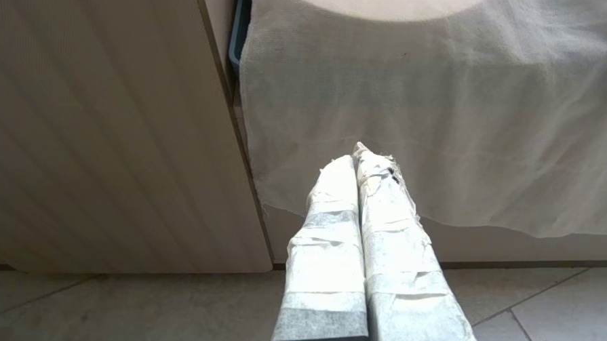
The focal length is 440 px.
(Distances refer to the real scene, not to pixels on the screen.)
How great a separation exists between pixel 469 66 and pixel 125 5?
0.255 m

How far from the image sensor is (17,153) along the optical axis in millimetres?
434

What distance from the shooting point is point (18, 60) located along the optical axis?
334mm

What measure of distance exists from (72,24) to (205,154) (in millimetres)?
161

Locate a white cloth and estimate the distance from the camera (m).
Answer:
(494, 114), 0.378 m

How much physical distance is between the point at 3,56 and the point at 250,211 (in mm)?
278

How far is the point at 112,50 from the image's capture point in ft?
1.061

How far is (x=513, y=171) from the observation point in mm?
440

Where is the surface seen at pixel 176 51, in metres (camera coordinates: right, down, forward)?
(-0.092, -0.086, 0.323)

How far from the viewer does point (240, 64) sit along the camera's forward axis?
357 millimetres

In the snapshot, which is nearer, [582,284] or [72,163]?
[72,163]

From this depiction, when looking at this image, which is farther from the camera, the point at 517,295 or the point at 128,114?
the point at 517,295

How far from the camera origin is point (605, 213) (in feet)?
1.640

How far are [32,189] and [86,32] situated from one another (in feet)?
0.856

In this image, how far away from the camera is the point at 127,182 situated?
18.64 inches

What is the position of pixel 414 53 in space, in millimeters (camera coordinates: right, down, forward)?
(86, -91, 342)

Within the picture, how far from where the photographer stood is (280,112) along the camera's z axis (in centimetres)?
38.8

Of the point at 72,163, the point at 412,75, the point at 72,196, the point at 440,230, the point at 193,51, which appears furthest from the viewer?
the point at 440,230
